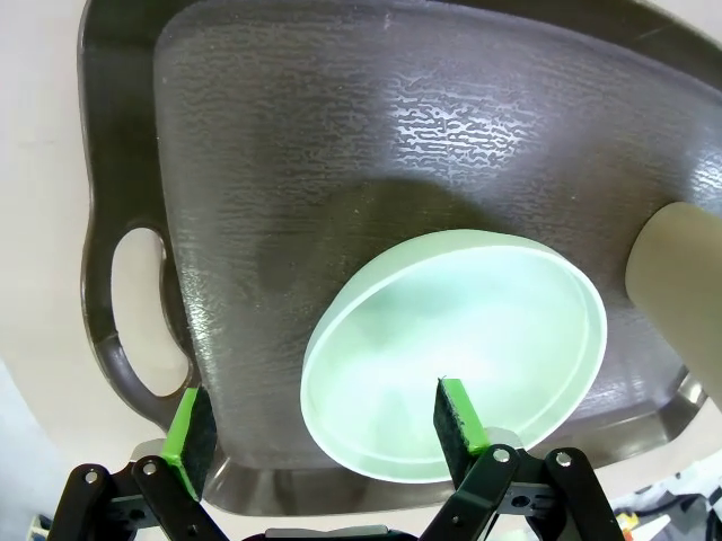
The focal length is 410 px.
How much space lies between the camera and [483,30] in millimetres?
128

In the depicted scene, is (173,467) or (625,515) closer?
(173,467)

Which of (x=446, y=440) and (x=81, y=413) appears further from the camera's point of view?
(x=81, y=413)

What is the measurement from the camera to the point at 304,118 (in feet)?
0.46

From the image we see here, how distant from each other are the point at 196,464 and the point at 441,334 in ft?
0.36

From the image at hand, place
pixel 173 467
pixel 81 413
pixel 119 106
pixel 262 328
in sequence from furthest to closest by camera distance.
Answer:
pixel 81 413
pixel 262 328
pixel 119 106
pixel 173 467

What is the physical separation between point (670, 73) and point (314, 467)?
0.30 metres

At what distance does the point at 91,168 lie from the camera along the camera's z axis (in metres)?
0.12

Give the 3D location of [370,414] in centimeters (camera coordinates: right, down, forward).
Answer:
(0.5, 5.8, 16.8)

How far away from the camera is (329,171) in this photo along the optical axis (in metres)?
0.15

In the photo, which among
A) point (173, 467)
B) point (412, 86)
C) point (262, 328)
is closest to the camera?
point (173, 467)

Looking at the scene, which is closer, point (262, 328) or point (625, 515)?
point (262, 328)

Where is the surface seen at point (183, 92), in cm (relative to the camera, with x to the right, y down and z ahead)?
(-6.3, -6.7, 12.9)

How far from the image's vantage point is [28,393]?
0.642 feet

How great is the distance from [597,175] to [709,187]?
0.09 metres

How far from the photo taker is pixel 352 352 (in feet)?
0.55

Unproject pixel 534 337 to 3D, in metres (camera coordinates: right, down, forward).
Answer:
(0.073, 0.025, 0.158)

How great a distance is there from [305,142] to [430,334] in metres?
0.09

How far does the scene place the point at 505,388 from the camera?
17.1 cm

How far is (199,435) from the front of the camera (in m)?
0.12

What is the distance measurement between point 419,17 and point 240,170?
0.09 meters

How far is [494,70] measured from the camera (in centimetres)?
13.6

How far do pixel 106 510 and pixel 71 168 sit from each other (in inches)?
5.21
